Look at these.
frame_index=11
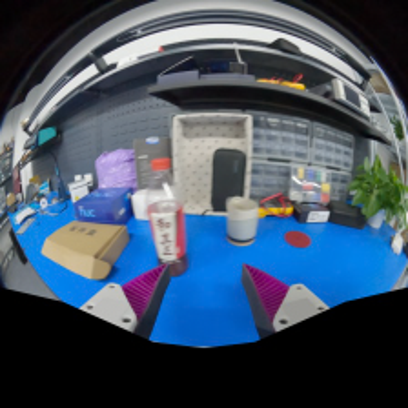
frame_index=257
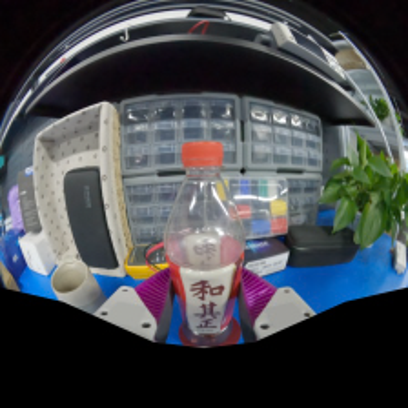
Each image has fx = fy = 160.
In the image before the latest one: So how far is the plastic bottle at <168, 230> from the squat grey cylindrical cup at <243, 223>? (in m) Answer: about 0.223 metres
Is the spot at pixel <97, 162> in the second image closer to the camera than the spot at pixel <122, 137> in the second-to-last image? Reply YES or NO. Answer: YES
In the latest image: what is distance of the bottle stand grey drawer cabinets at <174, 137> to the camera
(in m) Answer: about 0.402 metres
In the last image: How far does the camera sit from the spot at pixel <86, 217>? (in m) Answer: about 0.310 metres
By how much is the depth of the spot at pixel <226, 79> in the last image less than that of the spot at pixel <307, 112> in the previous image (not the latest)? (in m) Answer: 0.329 metres
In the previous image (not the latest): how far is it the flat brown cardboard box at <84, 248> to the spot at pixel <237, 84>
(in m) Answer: about 0.781 metres
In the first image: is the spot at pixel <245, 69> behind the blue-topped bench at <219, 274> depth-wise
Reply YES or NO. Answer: YES
